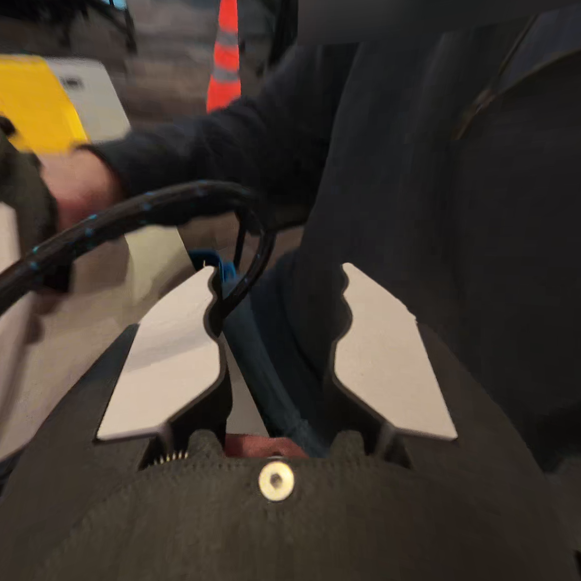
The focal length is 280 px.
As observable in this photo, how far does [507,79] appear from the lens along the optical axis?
0.575 feet

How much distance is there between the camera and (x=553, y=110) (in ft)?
0.535

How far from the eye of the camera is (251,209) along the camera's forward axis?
0.103 metres

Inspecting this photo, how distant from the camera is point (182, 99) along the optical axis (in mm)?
1737

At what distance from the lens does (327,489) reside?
4.8 cm

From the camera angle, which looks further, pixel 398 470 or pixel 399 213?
pixel 399 213

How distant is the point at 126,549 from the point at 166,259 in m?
0.352

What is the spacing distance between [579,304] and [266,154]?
0.292 meters

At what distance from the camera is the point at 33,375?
0.254 meters

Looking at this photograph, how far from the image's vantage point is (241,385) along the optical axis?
11.92 inches

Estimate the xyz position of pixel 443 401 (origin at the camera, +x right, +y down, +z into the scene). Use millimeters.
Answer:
(36, 26, 68)

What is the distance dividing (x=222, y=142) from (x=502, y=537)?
32.0 centimetres

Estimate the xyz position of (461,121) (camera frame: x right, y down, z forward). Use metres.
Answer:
(0.115, -0.115, 0.193)

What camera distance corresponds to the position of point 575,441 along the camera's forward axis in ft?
0.660

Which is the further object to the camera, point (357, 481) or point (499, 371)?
point (499, 371)

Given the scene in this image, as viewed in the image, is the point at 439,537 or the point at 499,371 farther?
the point at 499,371

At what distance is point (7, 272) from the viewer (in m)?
0.064

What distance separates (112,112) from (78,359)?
44.2 centimetres

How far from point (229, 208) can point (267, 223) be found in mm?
228

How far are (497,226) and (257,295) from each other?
0.938 ft

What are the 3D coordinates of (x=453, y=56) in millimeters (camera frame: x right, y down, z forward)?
(107, -156, 189)
